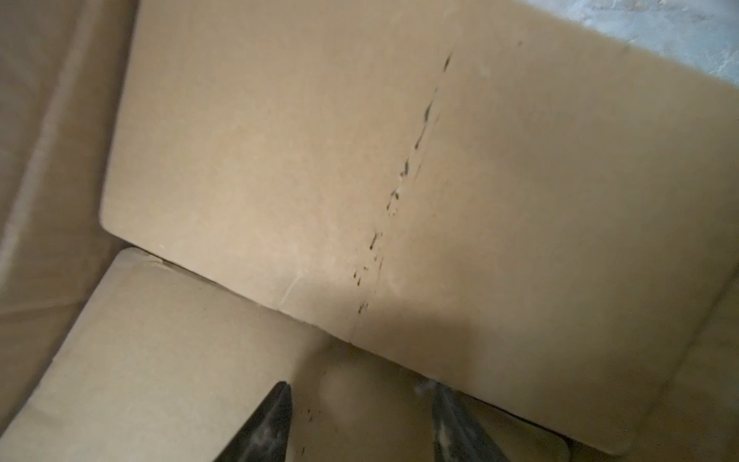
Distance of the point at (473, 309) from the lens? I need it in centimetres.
Estimated at 8.4 centimetres.
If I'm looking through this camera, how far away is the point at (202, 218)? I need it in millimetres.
The camera is 92 millimetres from the point at (202, 218).
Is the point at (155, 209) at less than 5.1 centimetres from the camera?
Nope.
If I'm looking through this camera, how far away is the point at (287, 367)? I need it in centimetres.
The depth is 9.5 centimetres.
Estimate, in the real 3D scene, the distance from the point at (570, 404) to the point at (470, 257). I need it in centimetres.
Around 5.6 centimetres, point to point.
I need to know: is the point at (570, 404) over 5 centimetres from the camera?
Yep.
